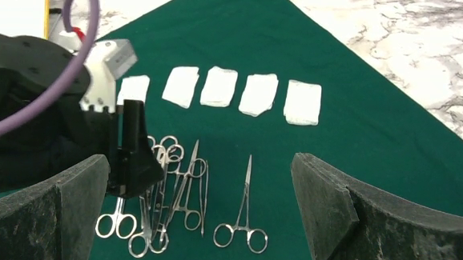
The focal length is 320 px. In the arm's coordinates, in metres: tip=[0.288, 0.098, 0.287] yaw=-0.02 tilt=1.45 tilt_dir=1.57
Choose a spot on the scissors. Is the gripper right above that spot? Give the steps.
Scissors: at (118, 216)
Where the gripper would land: (244, 255)
Offset right in the image: about -0.165 m
Offset up in the image: about 0.056 m
Image right, in the arm's axes = (cos(yaw), sin(yaw)) = (cos(-0.02), sin(-0.02)) = (1.000, -0.020)
Image up, in the arm's axes = (-sin(yaw), cos(yaw)) = (0.020, 1.000)
Move = offset right * image right + offset up * image up = -0.165 * (1.000, -0.020) + 0.056 * (0.020, 1.000) = (-0.164, 0.059) m
Goal = tip + move = (0.288, 0.098) + (-0.164, 0.059) = (0.124, 0.157) m
Distance to move = sqrt((-0.164)^2 + 0.059^2) = 0.174 m
Lined up (within 0.02 m)? 0.174 >= 0.02, so no
